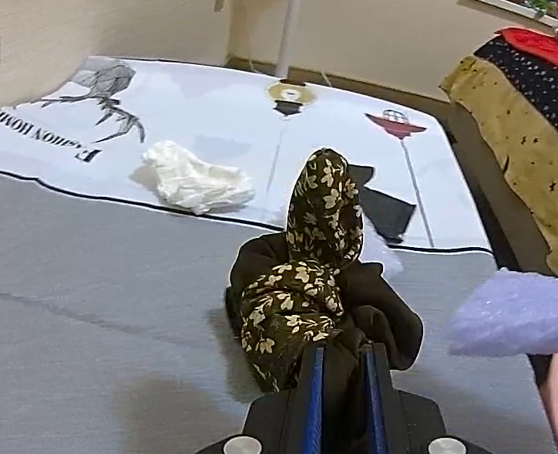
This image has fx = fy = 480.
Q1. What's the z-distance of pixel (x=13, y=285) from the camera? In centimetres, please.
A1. 26.6

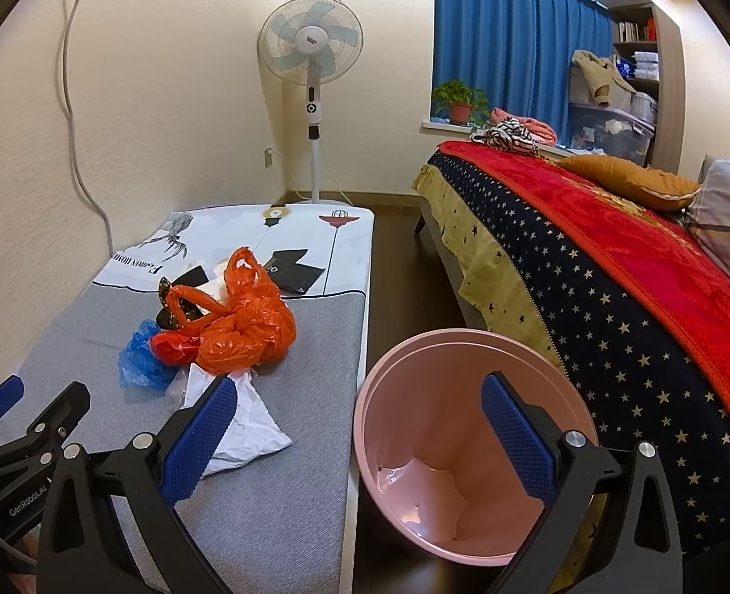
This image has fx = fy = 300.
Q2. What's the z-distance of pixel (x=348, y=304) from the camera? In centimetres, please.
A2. 35.4

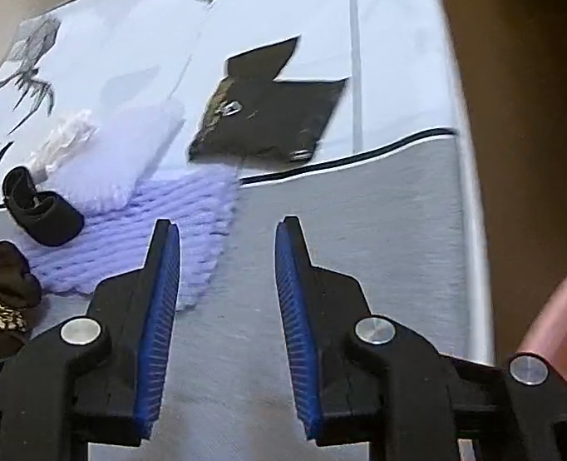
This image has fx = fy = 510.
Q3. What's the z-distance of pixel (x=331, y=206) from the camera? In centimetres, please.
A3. 24.2

